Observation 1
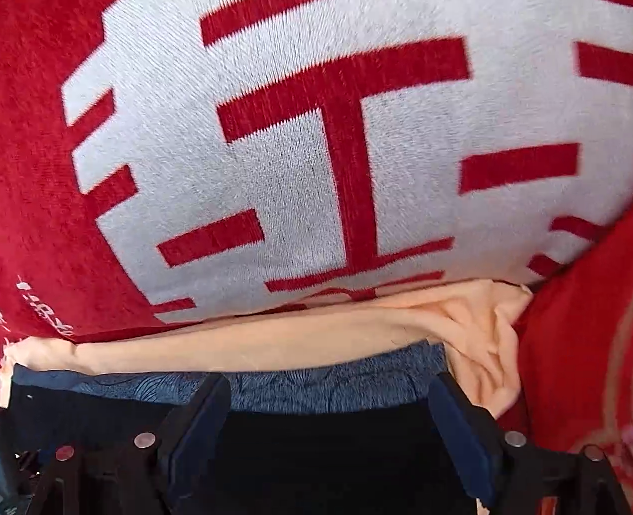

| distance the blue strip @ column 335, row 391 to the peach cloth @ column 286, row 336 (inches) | 2.4 |
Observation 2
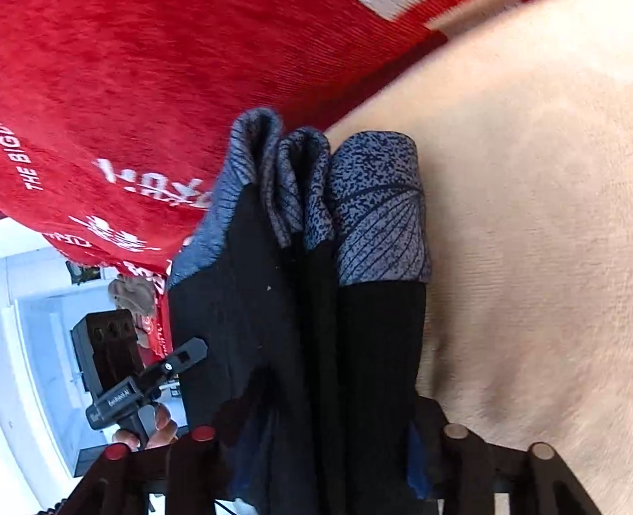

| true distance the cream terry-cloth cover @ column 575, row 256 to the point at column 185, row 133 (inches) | 7.5 |
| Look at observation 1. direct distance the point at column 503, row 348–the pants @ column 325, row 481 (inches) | 6.6 |
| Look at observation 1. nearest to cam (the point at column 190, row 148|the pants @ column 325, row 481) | point at column 190, row 148 |
